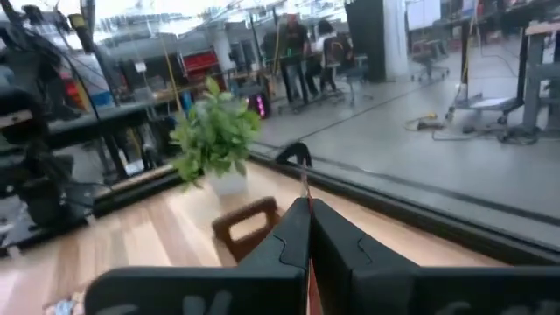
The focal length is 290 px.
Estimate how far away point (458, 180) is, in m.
1.94
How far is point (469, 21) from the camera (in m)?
2.46
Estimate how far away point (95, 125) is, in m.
0.87
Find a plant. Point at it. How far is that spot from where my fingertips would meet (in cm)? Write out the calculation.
Where the fingertips would meet: at (308, 207), depth ~ 10.9 cm
Plant: at (214, 132), depth ~ 43.1 cm
Forward = object depth - fingertip depth = 43.1 - 10.9 = 32.2 cm
Right of the fingertips ~ -11.0 cm
Down from the fingertips ~ -5.9 cm
Distance = sqrt(forward**2 + right**2 + down**2) = sqrt(32.2**2 + (-11.0)**2 + (-5.9)**2) = 34.5 cm
